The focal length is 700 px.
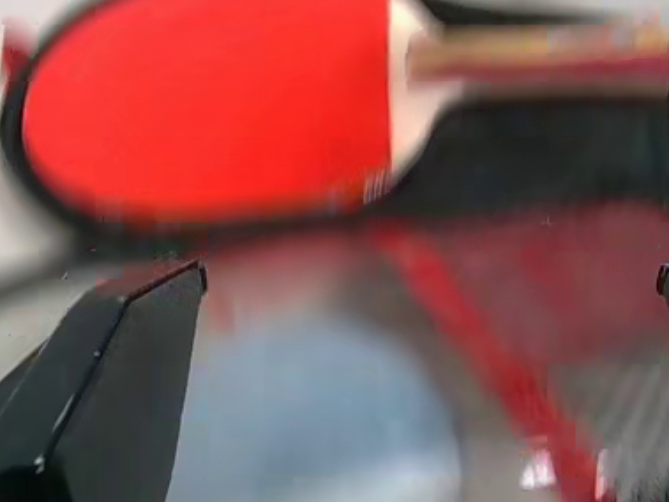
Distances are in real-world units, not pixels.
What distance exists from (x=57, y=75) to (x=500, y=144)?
0.610 feet

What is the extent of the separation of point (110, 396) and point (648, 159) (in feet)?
0.747

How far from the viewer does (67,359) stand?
7.0 cm

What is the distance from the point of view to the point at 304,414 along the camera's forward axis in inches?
8.32

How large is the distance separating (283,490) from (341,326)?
5.4 cm

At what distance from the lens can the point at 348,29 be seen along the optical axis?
0.993 ft

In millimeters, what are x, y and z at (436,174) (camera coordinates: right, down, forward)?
(37, -28, 251)

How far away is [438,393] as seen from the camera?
0.690ft

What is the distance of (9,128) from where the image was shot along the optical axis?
0.925 ft

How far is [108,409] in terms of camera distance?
0.228 ft

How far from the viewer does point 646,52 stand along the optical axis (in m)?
0.252

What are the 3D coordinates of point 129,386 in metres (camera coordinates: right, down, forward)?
(-0.021, 0.014, 0.074)

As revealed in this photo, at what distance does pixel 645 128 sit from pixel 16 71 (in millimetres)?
261

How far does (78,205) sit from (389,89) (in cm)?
12.7

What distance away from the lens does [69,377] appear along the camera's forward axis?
6.8 cm

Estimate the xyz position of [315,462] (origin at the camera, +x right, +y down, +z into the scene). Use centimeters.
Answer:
(-0.5, 6.0, 20.2)

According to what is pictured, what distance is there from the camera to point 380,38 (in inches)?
11.71
